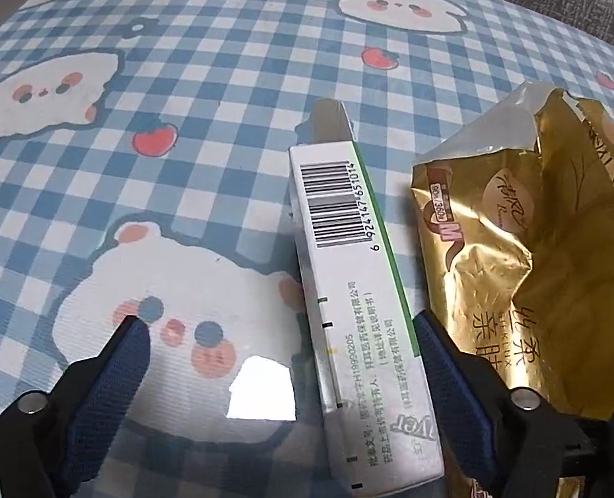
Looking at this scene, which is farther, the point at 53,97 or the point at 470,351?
the point at 53,97

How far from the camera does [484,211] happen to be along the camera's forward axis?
154 mm

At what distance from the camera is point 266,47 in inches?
9.02

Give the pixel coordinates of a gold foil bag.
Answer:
(552,274)

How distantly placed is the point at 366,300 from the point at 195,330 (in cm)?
8.0

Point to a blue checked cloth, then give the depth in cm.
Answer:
(229, 76), 21.4 cm

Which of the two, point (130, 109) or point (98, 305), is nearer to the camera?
point (98, 305)

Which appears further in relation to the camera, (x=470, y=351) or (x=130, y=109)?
(x=130, y=109)

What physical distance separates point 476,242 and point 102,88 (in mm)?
215

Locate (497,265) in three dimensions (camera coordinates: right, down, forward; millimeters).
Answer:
(76, 8, 151)

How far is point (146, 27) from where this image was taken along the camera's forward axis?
0.776 feet

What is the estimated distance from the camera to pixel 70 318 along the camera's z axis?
0.467 ft

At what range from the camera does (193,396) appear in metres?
0.135

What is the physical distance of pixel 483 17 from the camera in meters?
0.281

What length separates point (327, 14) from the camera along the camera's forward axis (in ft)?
0.835

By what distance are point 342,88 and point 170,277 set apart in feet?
0.457

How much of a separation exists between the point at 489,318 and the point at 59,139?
22.4 cm

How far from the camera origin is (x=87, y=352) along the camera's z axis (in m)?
0.137

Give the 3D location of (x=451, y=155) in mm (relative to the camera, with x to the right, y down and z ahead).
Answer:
(59, -37, 154)
